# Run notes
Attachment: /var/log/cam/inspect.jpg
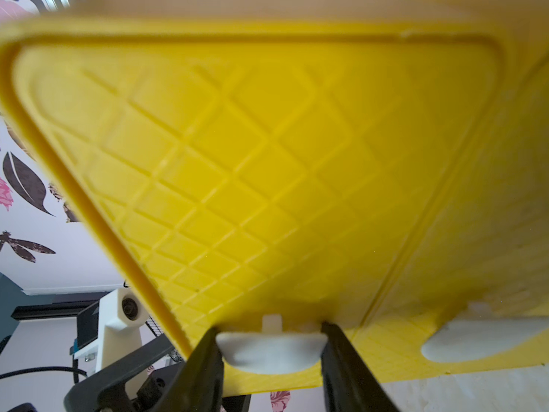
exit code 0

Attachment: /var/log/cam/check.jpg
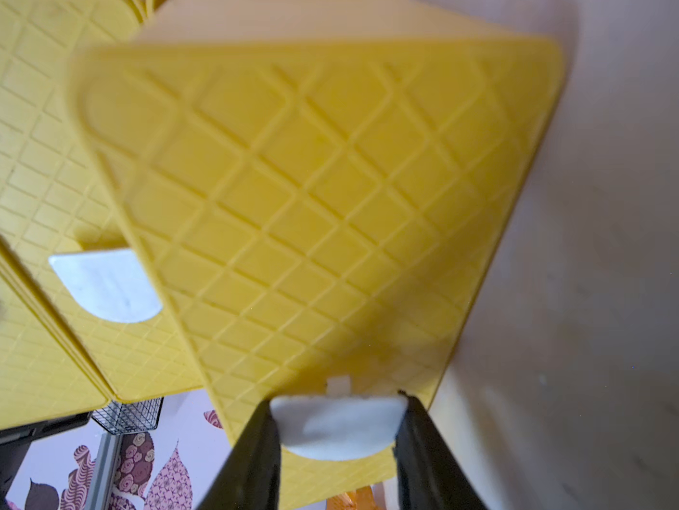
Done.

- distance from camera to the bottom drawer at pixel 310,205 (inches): 2.2
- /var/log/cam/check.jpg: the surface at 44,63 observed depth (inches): 3.3
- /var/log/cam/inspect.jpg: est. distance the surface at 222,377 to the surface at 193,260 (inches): 1.8
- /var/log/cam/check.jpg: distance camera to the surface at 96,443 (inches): 27.8
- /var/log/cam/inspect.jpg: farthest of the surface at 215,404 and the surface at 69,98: surface at 215,404
